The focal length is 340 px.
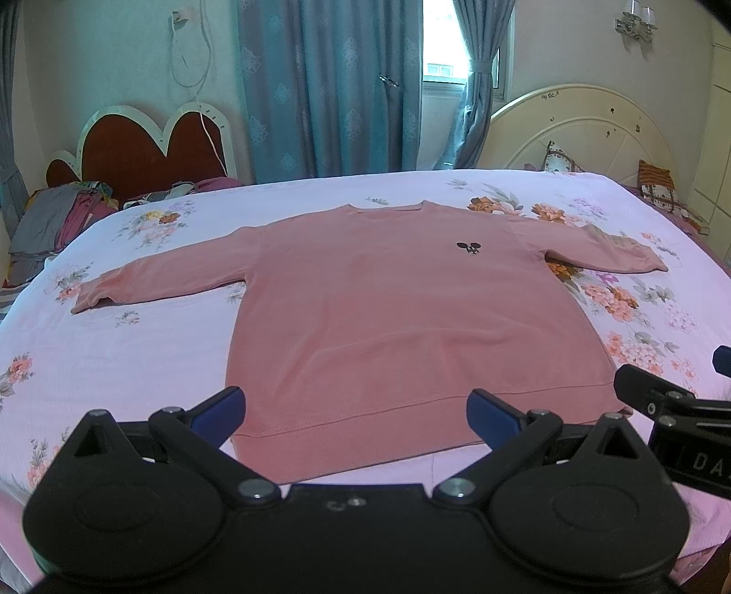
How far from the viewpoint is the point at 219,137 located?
1443 mm

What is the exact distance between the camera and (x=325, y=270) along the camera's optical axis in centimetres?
53.9

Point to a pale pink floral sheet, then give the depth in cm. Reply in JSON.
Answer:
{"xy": [160, 347], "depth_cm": 41.8}

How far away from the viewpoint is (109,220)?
30.67 inches

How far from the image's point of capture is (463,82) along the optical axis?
1.380m

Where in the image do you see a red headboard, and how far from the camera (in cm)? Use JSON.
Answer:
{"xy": [146, 146], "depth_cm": 139.3}

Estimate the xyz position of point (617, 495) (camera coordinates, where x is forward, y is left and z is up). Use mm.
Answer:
(47, -54, -38)

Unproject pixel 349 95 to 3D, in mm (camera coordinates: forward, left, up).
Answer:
(1344, 45, 1002)

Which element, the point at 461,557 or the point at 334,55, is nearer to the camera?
the point at 461,557

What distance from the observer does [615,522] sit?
41 mm

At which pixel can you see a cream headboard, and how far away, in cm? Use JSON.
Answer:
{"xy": [585, 128], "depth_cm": 141.2}

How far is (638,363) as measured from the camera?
1.183 ft

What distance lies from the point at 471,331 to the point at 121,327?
527 millimetres

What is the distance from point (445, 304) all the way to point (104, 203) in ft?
5.889

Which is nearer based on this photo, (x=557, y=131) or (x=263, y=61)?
(x=263, y=61)

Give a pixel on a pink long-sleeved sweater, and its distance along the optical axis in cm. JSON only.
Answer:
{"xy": [389, 310], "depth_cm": 46.2}

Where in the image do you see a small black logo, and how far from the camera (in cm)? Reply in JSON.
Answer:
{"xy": [468, 246], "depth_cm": 59.1}

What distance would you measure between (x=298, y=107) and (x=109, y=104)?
1131 mm

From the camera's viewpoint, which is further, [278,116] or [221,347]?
[278,116]

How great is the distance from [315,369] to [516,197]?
2.283ft

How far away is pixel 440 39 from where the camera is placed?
1.212 metres

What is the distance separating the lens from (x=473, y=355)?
396 millimetres
